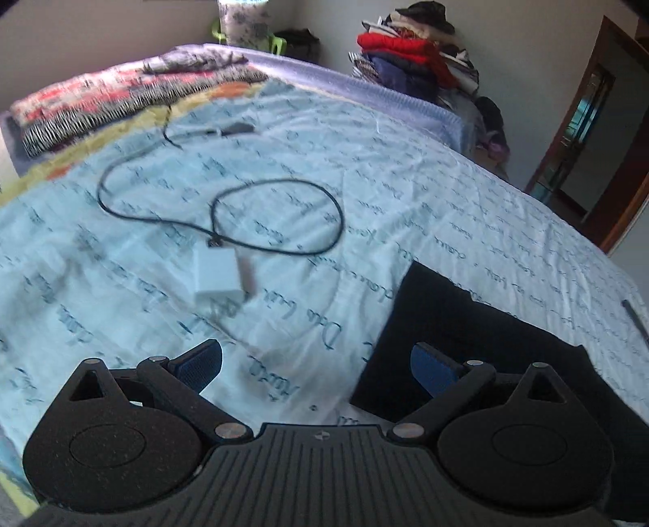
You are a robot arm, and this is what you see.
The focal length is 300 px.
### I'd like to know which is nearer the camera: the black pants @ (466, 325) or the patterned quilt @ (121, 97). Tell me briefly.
I'd say the black pants.

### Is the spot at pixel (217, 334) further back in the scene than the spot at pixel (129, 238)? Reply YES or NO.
NO

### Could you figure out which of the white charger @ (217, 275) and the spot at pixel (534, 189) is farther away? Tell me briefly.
The farther one is the spot at pixel (534, 189).

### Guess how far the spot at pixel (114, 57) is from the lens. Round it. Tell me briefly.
Around 117 centimeters.

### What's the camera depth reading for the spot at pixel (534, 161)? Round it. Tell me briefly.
Looks like 201 centimeters.

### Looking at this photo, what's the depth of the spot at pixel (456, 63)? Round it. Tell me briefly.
The spot at pixel (456, 63) sits about 155 centimeters away.

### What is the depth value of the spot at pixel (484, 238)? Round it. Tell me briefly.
Estimated at 43 centimeters.

